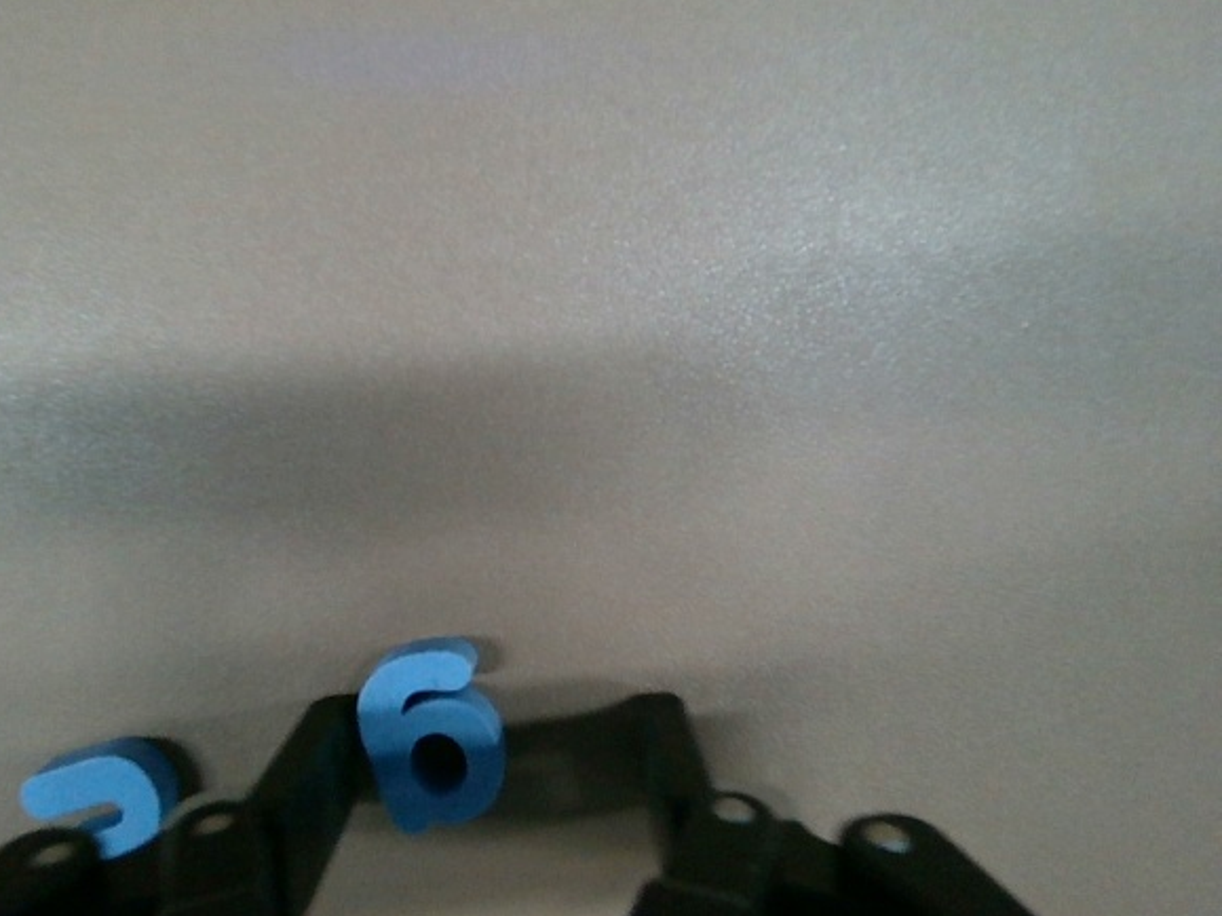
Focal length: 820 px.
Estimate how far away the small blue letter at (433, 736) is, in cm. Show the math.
Real size ≈ 3.3 cm
Opposite edges: (402, 646), (463, 822)
Apparent size = sqrt((463 - 402)^2 + (822 - 646)^2) = 186 px
Distance from the camera = focal length * real size / apparent size = 820 * 3.3 / 186 = 14.5 cm
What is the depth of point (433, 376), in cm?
14.6
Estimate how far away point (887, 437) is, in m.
0.148
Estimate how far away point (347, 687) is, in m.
0.151
